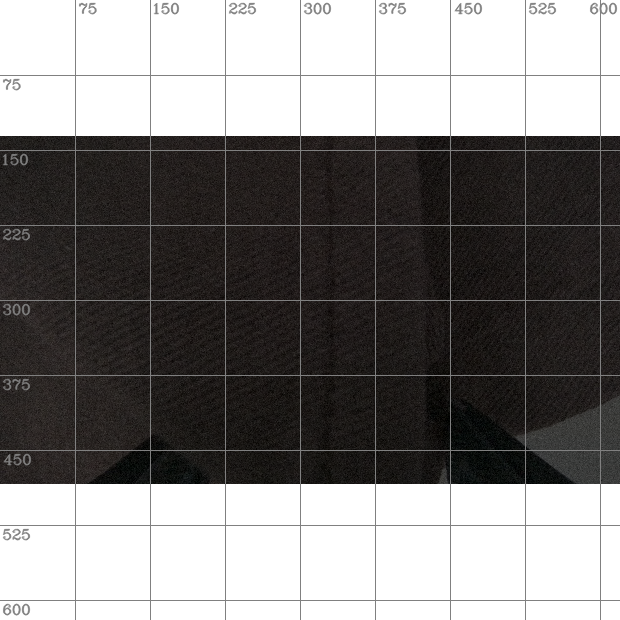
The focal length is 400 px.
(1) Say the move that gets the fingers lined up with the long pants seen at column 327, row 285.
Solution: I'd say 0.001 m left and 0.042 m up.
